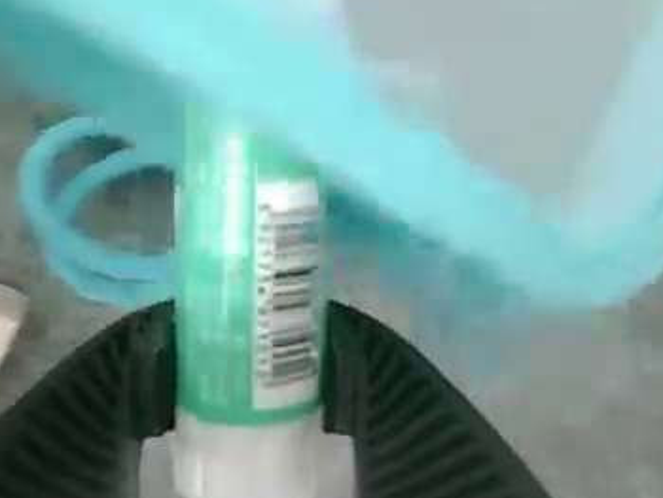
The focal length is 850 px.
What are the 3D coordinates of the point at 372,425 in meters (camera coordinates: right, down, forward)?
(0.005, 0.021, 0.106)

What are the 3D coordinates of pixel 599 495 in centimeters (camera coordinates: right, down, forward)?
(7.4, 6.8, 24.4)

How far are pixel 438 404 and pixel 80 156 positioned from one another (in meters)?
0.12

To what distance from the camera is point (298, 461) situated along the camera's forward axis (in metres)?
0.12

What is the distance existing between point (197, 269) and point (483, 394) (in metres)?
0.14

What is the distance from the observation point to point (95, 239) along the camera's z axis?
8.22 inches

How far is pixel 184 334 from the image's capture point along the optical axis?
11.7 cm

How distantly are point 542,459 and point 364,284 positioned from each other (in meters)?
0.07

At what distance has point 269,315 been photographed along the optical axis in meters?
0.11

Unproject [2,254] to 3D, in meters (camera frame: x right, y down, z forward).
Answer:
(-0.081, 0.001, 0.209)

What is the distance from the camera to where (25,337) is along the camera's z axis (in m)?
0.22

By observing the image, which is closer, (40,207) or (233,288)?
(233,288)

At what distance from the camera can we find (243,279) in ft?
0.37

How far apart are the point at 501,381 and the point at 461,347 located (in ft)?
0.05

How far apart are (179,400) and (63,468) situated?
2.6cm

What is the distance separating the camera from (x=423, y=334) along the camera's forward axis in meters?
0.22

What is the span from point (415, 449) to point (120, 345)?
43 mm

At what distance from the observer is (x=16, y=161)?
0.659 ft

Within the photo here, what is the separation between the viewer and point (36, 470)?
9.3 centimetres
